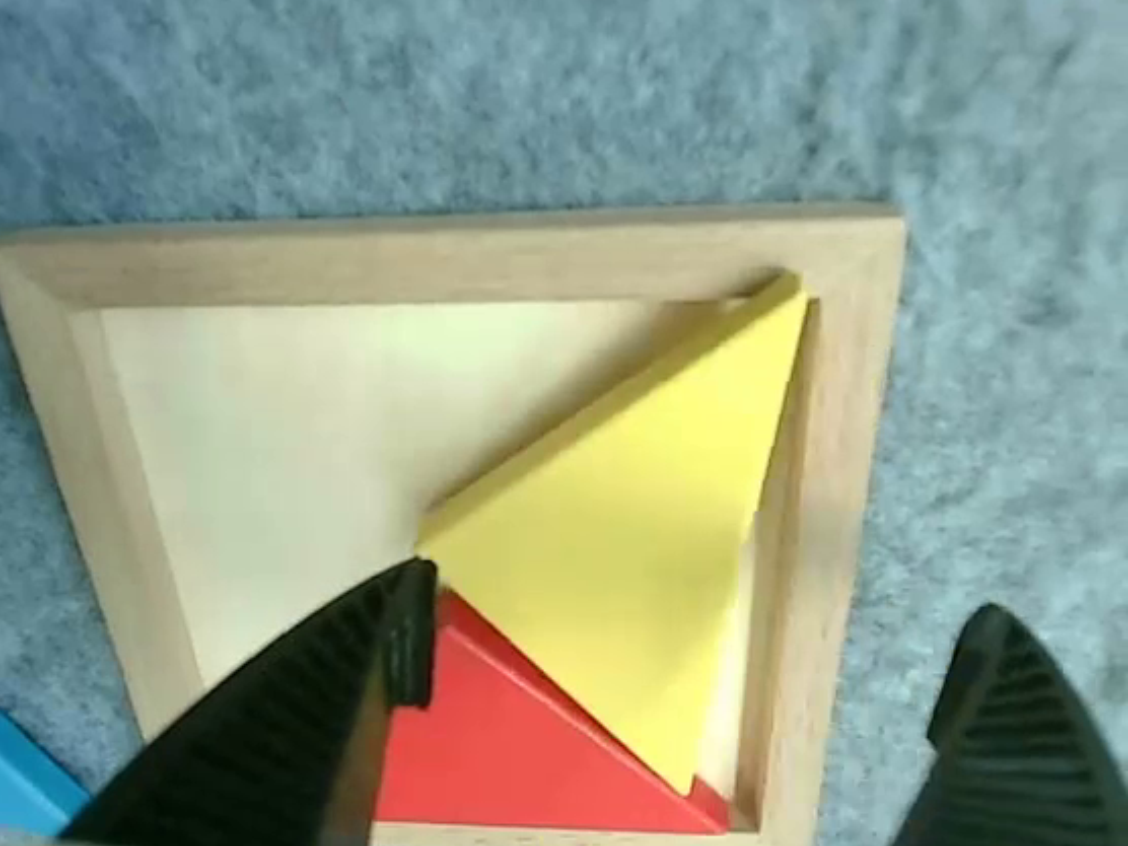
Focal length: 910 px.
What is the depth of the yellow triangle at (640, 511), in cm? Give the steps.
Real size: about 4.0 cm
Edges: (486, 475), (745, 536)
Apparent size = sqrt((745 - 486)^2 + (536 - 475)^2) = 266 px
Depth = focal length * real size / apparent size = 910 * 4.0 / 266 = 13.7 cm
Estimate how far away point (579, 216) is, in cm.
12.4
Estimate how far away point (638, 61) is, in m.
0.116
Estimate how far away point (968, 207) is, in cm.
12.1
